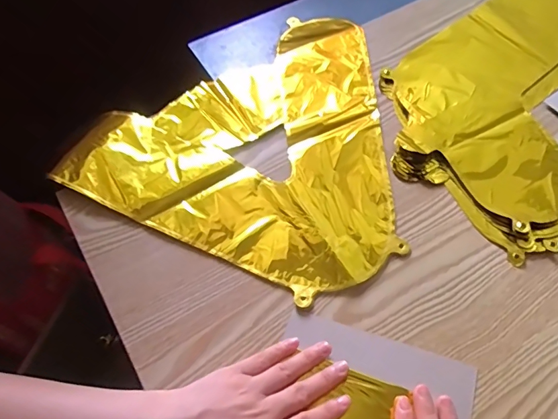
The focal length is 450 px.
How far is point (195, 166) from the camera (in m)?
0.474
